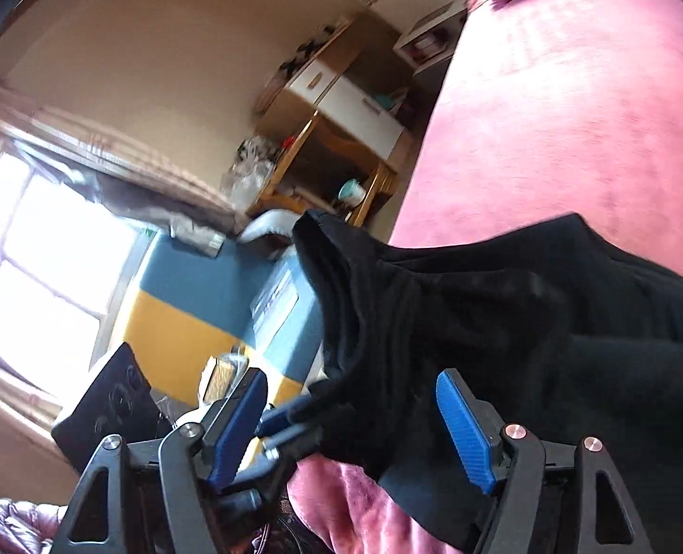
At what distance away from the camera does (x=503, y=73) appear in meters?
0.329

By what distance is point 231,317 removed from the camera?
1.252 m

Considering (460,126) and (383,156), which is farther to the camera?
(383,156)

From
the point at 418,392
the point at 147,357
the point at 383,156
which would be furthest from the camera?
the point at 383,156

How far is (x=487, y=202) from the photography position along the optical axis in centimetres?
26.5

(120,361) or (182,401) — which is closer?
(120,361)

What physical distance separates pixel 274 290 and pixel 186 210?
1.865 feet

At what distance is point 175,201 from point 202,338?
631 millimetres

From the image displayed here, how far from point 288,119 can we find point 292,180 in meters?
0.343

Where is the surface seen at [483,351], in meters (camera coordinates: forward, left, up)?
(0.193, -0.105, -0.054)

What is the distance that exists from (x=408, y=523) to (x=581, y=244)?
257 millimetres

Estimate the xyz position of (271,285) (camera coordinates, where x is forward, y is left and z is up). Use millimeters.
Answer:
(1153, 281, -35)

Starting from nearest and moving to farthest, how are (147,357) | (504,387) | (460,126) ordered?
(504,387)
(460,126)
(147,357)

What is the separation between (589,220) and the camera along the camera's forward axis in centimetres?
16.1

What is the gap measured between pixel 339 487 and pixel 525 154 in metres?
0.398

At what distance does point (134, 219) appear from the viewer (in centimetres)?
107.9

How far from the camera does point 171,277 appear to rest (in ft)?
3.740

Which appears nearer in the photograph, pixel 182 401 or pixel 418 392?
pixel 418 392

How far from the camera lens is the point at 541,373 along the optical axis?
149mm

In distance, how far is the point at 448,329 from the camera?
22.4cm

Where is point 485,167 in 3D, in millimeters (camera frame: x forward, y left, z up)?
(291, -165, 130)

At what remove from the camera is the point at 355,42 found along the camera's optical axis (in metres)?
1.493

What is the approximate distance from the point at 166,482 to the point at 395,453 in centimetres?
20.5
